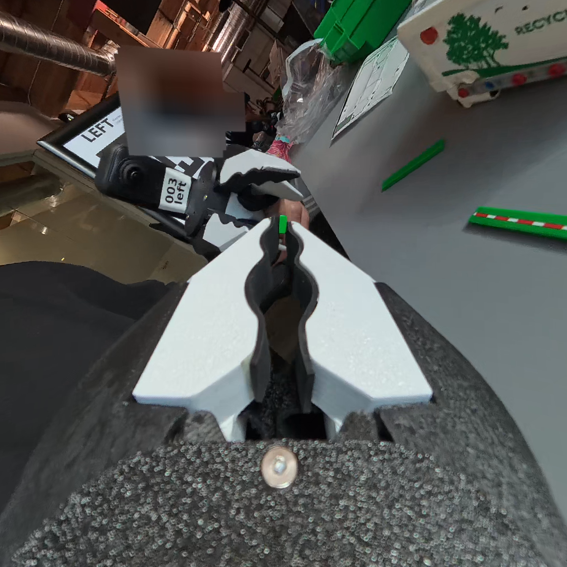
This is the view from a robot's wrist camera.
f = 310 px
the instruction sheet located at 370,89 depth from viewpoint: 14 in
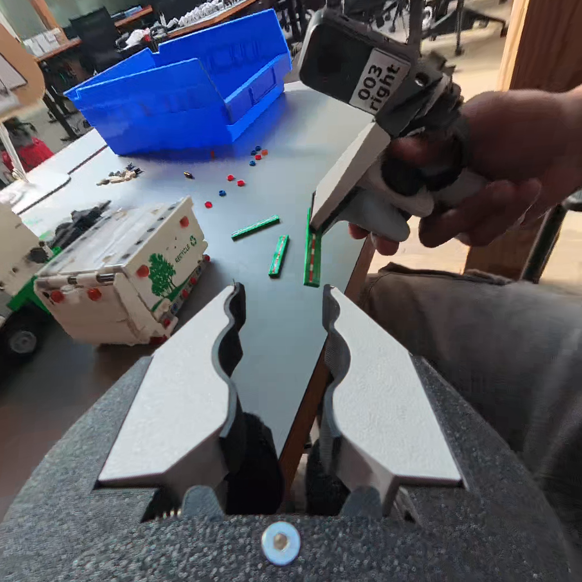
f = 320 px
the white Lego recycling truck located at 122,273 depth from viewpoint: 8 in
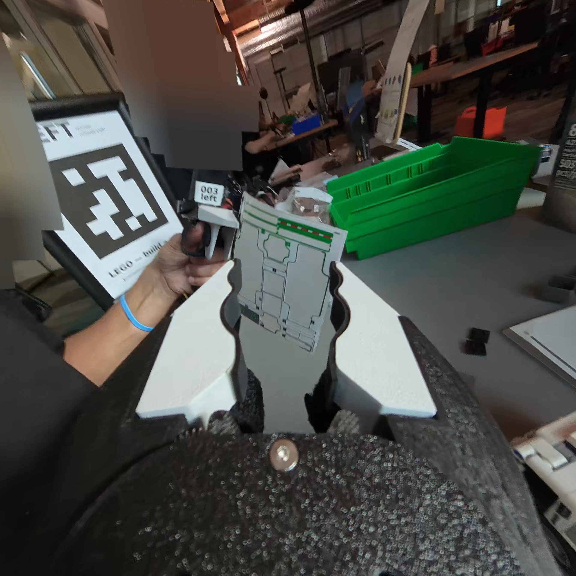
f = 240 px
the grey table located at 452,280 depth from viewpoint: 14 in
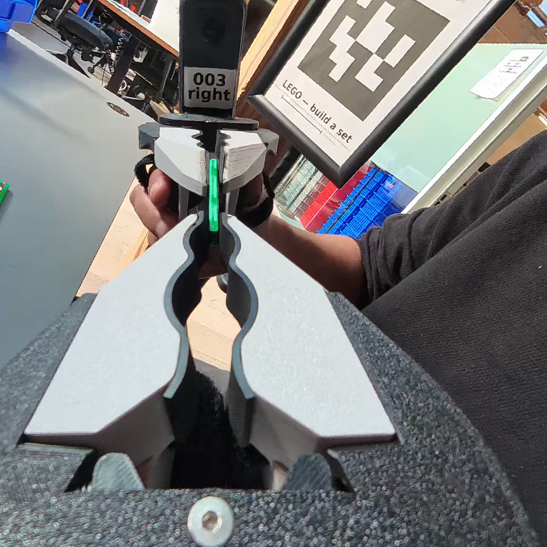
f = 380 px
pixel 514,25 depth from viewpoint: 145 in
